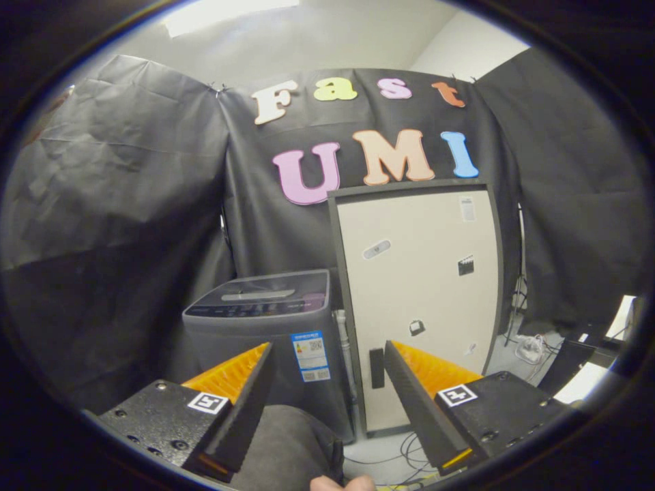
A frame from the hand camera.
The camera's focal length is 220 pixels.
Measured from the camera, the grey top-loading washing machine near (271, 334) is 401 millimetres away.
The camera is separated from the spot at pixel (511, 262) by 850 millimetres.
From the viewpoint of this photo, the spot at pixel (164, 294) is 562 millimetres away.
